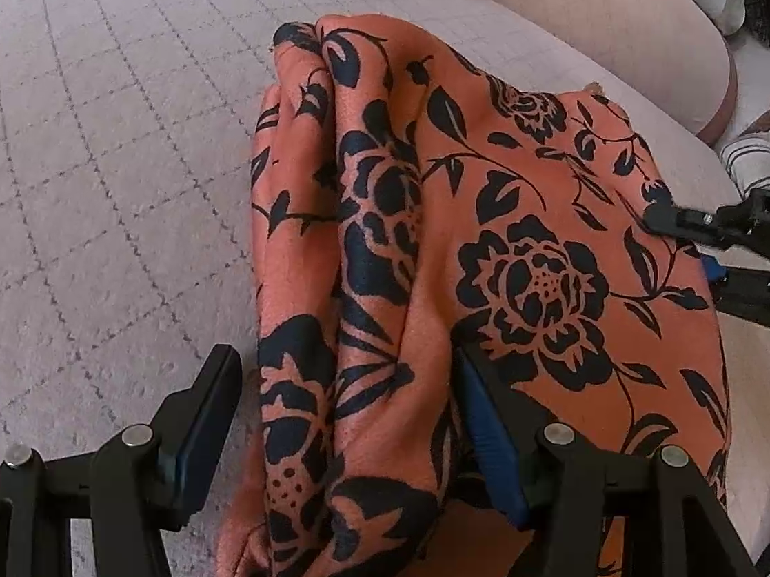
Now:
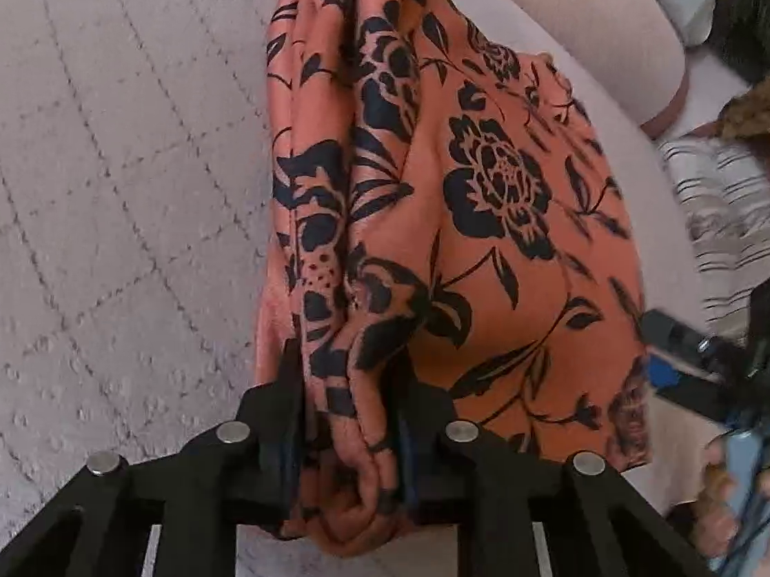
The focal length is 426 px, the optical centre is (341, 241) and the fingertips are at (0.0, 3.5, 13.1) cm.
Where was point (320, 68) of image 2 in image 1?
[289, 213]
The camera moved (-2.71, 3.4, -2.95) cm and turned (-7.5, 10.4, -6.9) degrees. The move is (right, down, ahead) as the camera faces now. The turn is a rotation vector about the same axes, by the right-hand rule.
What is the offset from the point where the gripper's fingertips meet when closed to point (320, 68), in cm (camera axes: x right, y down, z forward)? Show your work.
Match in image 1: (289, 213)
Lens distortion: small
Without the rotation = (289, 213) rotated by (7.5, -10.4, 6.9) degrees = (214, 143)
Parallax in x = 214 - 320 = -106 px
Pixels from centre = 214 - 341 = -127 px
Depth = (focal length * move right - pixels from centre * move ahead) / parallax = (426 * (-2.71) - (-127) * (-2.95)) / (-106) = (-1154.46 - 374.65) / (-106) = -1529.11 / (-106) = 14.4 cm
Right of the camera ~ -0.7 cm
Down from the camera ~ -6.2 cm
From the fingertips = (right, down, depth) - fingertips = (-0.7, -6.2, 14.4) - (0.0, 3.5, 13.1) = (-0.7, -9.7, 1.3) cm
If I closed now, would that point be between the fingertips? no
